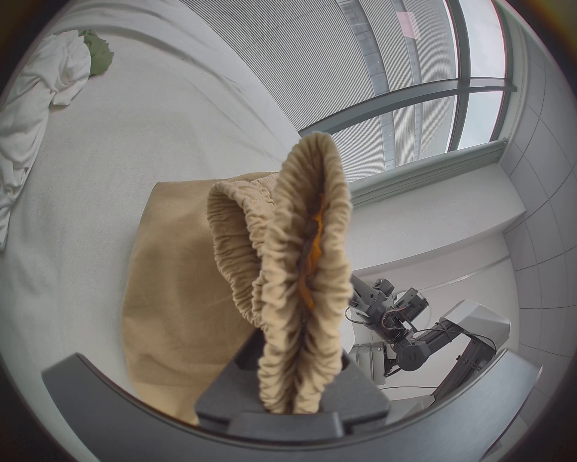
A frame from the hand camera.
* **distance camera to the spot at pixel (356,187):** 1544 mm.
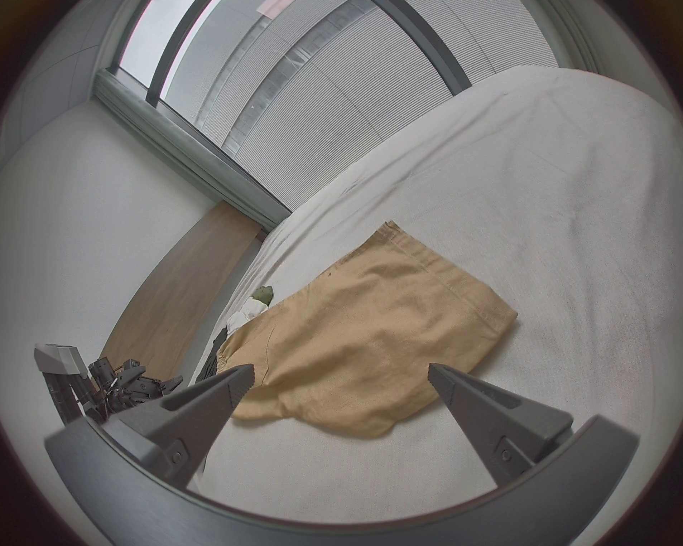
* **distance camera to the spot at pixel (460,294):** 145 mm.
